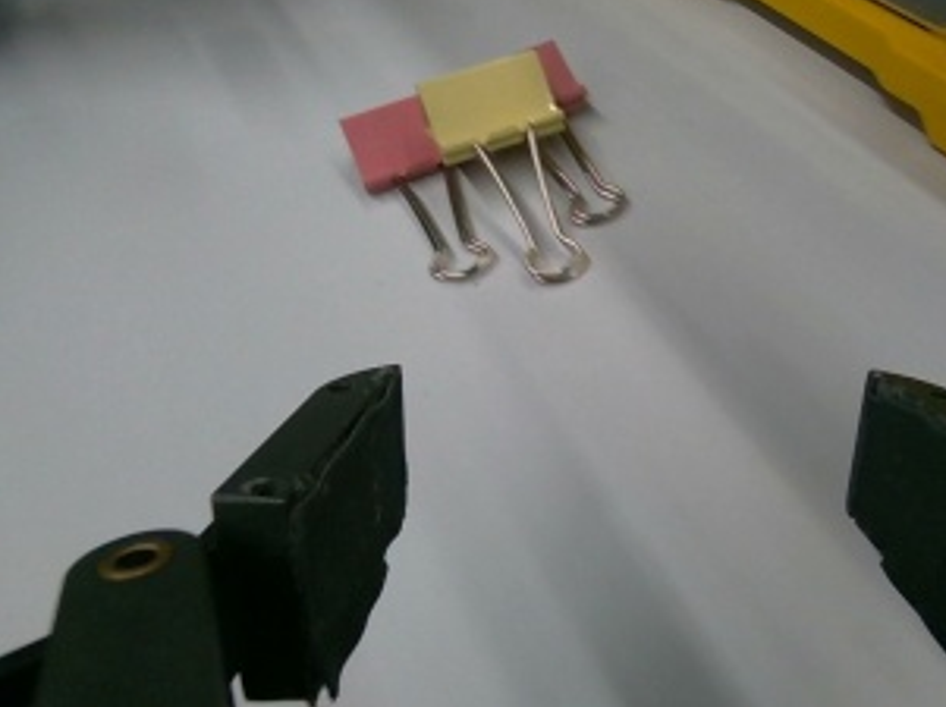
Let's figure out how wide the yellow clip is.
=> It measures about 2.7 centimeters.
